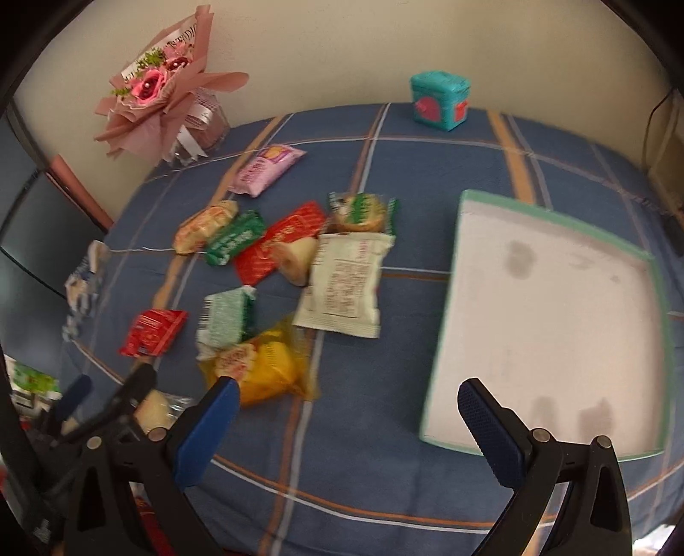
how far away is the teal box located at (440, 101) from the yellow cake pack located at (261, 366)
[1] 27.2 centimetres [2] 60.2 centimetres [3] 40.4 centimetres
3
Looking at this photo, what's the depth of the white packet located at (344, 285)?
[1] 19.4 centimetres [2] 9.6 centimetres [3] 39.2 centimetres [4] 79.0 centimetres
1
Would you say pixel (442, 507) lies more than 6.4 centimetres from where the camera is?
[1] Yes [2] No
1
